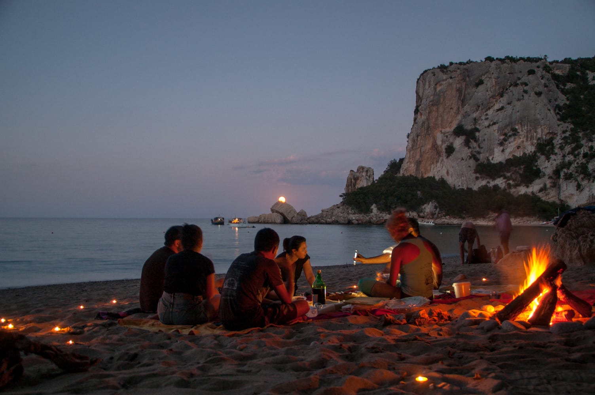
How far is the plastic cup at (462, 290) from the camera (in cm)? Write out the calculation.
Opposite edges: (452, 286), (470, 286)
Real span: about 25.4 cm
Span in pixels = 470 - 452 = 18 px
Focal length: about 390 px
Depth = focal length * real span / span in pixels = 390 * 25.4 / 18 = 550.3 cm
